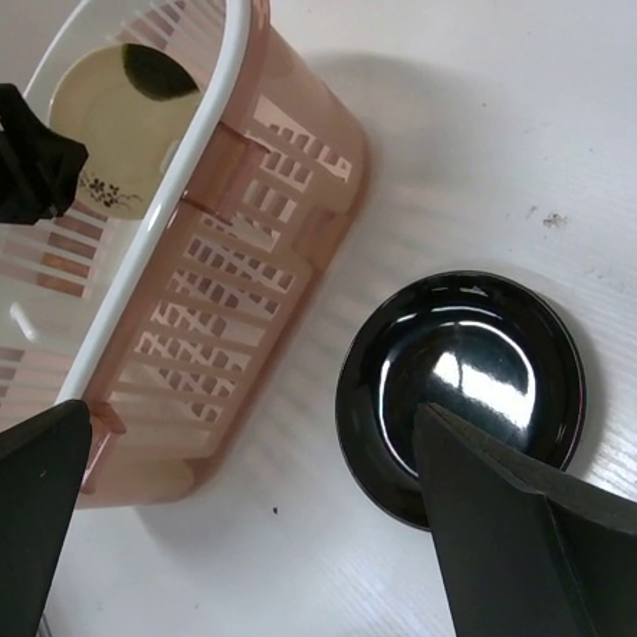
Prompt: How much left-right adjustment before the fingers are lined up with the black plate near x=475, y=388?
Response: right: 12.1 cm

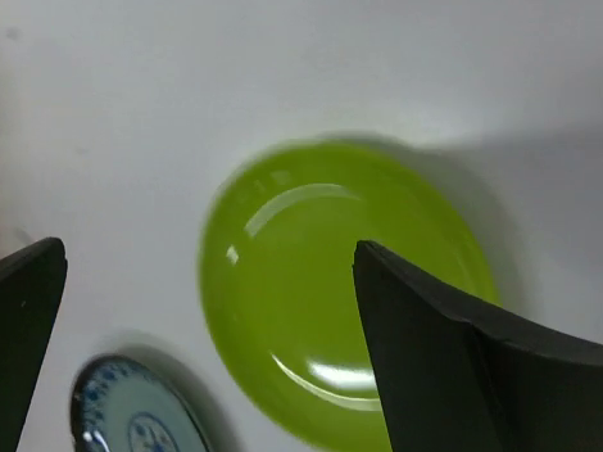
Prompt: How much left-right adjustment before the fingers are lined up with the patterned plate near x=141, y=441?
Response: left: 5.5 cm

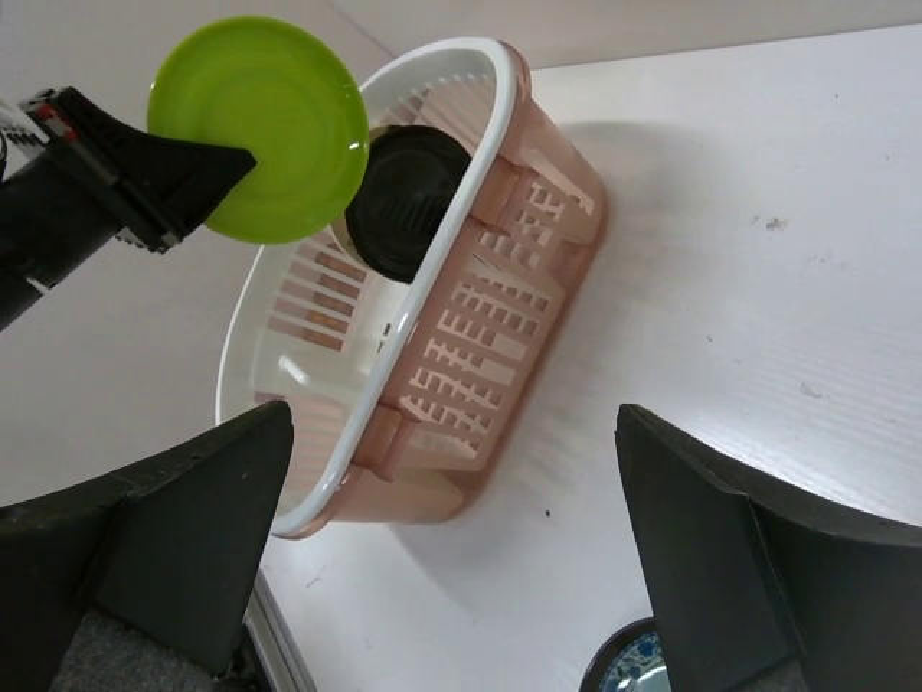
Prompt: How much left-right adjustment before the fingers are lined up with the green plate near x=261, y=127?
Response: left: 14.7 cm

